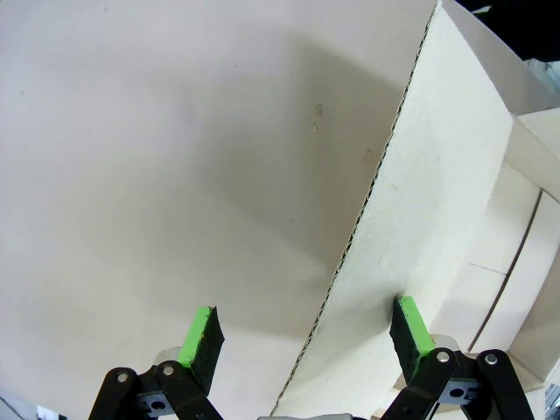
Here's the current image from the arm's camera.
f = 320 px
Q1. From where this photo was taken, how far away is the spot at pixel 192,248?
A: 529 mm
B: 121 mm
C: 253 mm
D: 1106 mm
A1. C: 253 mm

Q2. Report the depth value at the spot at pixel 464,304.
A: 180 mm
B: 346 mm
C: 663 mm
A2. B: 346 mm

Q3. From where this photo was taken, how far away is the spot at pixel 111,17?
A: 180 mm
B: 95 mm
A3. A: 180 mm

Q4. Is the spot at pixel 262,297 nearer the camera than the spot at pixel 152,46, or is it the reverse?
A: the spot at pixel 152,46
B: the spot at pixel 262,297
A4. A: the spot at pixel 152,46

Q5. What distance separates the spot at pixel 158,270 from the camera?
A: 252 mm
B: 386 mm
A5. A: 252 mm

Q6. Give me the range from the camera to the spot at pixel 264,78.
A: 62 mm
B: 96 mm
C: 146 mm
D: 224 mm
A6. D: 224 mm

